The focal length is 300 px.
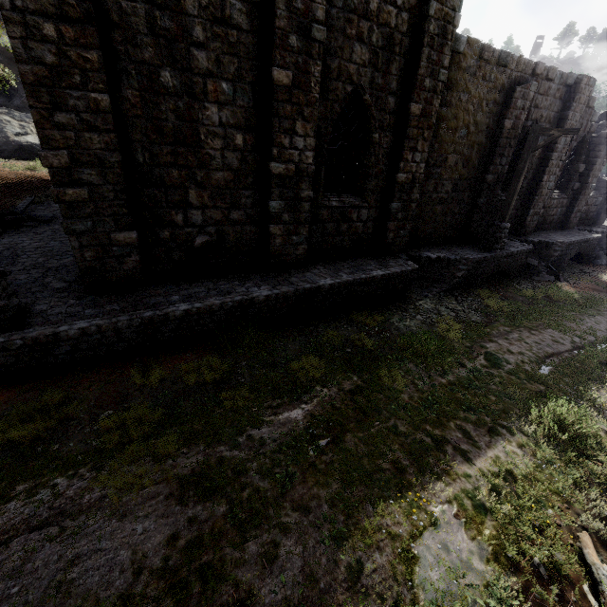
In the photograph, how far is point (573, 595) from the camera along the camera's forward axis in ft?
11.9

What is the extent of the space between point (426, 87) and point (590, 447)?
10115 mm

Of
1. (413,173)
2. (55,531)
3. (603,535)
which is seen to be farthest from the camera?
(413,173)

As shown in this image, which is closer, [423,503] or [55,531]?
[55,531]

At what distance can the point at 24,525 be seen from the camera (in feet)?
11.8

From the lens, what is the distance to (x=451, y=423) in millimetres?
5820

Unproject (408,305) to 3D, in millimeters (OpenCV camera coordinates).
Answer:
(3591, 81, 10398)

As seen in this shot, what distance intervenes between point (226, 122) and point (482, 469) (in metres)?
8.87

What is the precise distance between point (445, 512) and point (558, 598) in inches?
52.1

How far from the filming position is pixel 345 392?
622 centimetres

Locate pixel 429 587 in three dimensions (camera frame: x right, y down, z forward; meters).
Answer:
(1.44, 3.26, 3.49)

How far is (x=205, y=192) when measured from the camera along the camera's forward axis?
7801mm

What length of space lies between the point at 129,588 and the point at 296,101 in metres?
9.33

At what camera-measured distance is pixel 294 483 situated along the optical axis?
4.45m

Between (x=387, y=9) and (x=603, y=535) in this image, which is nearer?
(x=603, y=535)

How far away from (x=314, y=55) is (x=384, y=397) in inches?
319

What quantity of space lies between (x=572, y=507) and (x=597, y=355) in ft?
17.5

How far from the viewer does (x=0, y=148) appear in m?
23.4

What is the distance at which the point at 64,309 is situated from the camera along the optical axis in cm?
667

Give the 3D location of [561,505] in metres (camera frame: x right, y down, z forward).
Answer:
(3.83, 3.02, 4.52)

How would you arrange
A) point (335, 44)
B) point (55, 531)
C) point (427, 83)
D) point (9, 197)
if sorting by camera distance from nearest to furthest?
point (55, 531) < point (335, 44) < point (427, 83) < point (9, 197)

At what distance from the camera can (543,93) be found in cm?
1274

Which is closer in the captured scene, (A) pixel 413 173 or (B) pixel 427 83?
(B) pixel 427 83
